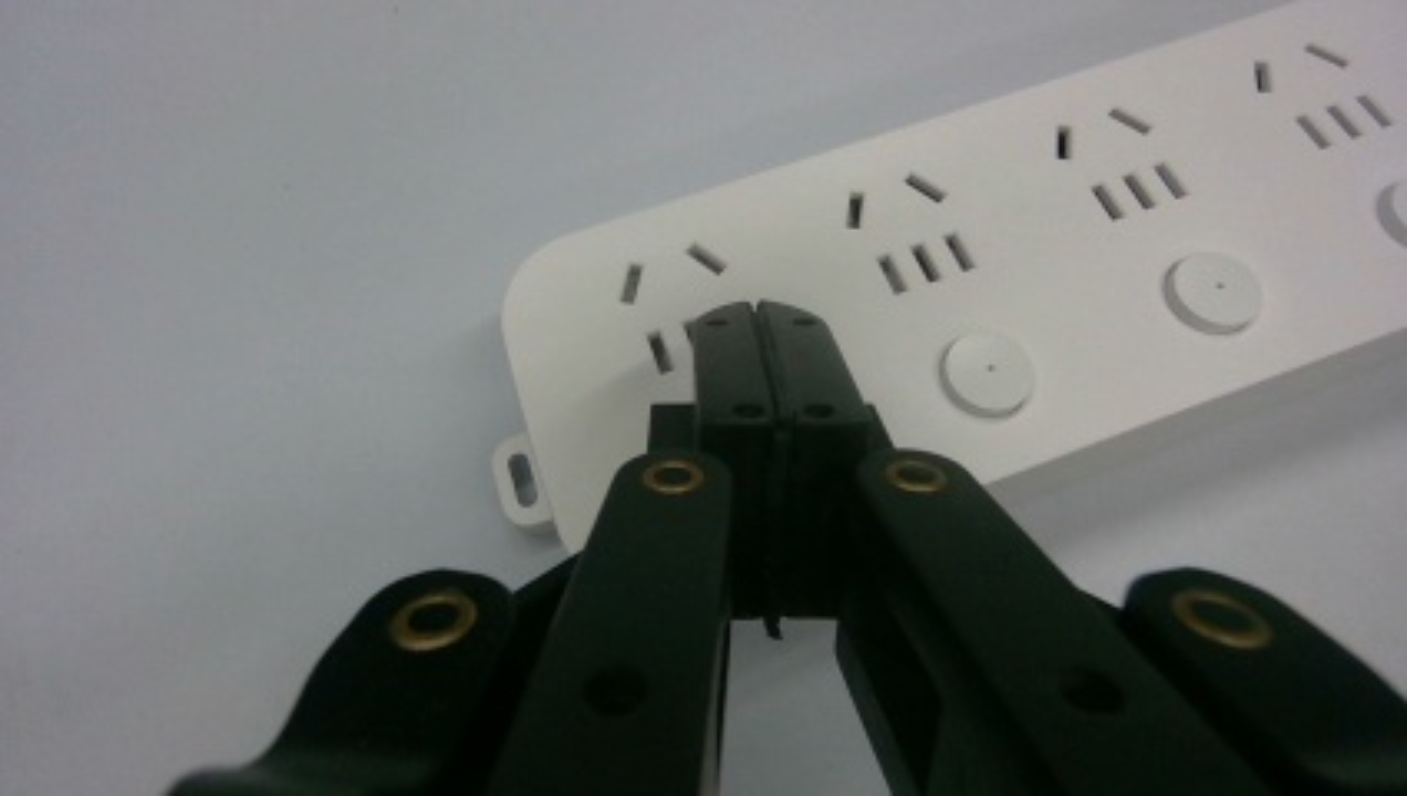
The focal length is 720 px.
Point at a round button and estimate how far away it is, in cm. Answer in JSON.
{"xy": [983, 373], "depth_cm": 11.8}
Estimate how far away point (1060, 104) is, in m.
0.138
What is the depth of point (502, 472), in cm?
14.1
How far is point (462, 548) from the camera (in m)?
0.143
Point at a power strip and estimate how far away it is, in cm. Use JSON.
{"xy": [1093, 257], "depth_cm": 12.6}
